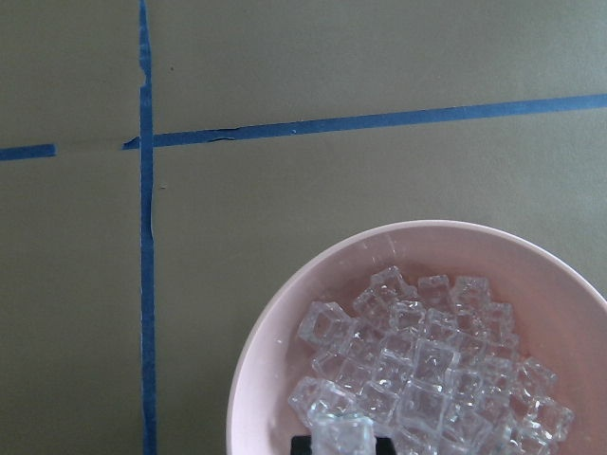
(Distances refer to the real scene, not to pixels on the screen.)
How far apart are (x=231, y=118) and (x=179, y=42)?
0.079 meters

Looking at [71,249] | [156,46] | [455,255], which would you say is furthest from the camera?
[156,46]

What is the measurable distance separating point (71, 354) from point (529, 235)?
0.341 metres

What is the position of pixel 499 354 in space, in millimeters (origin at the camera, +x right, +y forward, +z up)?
(117, 264, -77)

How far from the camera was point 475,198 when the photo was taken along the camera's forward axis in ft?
1.051

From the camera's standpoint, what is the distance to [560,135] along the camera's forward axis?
1.064 ft

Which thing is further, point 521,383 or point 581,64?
point 581,64

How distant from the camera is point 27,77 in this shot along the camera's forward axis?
1.157 ft

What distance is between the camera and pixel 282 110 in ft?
1.108

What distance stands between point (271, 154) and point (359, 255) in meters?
0.130

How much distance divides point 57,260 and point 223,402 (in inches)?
6.41

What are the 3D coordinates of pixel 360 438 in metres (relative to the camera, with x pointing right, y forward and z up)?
(0.020, 0.154, -0.075)

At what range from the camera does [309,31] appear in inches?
13.65

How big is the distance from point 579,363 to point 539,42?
0.240m

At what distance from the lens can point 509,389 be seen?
0.848 feet

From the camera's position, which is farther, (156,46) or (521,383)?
(156,46)

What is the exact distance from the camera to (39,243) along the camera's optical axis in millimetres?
331

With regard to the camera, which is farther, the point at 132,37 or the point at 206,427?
the point at 132,37

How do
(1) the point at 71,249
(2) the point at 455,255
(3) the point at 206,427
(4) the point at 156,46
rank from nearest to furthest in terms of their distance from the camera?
(2) the point at 455,255 → (3) the point at 206,427 → (1) the point at 71,249 → (4) the point at 156,46

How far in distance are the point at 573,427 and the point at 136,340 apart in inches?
11.16

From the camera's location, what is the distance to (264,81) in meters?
0.342

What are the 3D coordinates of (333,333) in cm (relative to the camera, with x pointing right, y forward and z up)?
(1.8, 27.1, -6.6)

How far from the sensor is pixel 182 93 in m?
0.344
